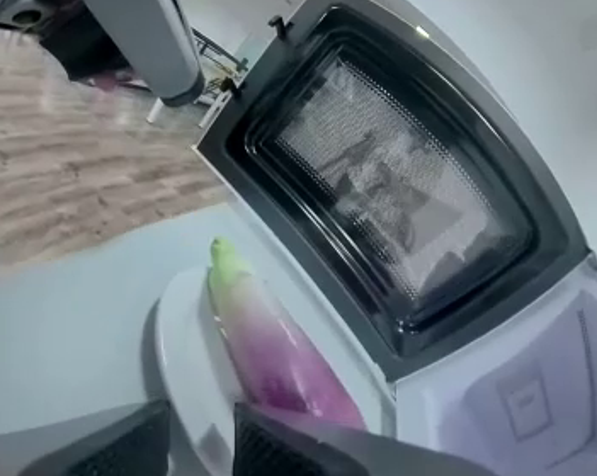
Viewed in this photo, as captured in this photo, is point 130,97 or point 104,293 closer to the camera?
point 104,293

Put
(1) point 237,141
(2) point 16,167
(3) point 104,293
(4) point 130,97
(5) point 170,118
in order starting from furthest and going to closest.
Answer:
(5) point 170,118, (4) point 130,97, (2) point 16,167, (1) point 237,141, (3) point 104,293

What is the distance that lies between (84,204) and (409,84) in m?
1.456

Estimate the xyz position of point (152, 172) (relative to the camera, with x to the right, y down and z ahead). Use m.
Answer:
(-1.063, -0.540, 1.732)

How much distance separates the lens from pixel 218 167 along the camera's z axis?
28.9 cm

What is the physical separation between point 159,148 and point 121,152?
46.7cm

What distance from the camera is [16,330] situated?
0.057m

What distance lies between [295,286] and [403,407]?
166mm

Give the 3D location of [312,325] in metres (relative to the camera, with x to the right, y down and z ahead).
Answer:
(0.016, 0.083, 0.245)

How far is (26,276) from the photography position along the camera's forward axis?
7.4cm

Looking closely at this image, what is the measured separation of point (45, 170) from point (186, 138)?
1.829m

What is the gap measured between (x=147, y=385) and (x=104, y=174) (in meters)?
1.744

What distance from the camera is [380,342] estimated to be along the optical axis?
10.27 inches

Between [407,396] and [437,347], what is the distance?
0.191 ft

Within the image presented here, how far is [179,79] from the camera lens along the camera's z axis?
0.336 ft

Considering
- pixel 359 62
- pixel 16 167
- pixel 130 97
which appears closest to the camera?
pixel 359 62

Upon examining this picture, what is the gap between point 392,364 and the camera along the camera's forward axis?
0.851ft

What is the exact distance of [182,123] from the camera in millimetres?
2879

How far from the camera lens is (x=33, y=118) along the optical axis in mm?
1099

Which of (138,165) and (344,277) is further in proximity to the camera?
(138,165)

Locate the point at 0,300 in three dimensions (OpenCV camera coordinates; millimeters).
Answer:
(-121, 22, 58)

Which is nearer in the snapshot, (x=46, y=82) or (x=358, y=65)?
(x=358, y=65)

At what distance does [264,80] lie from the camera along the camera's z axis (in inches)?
10.34
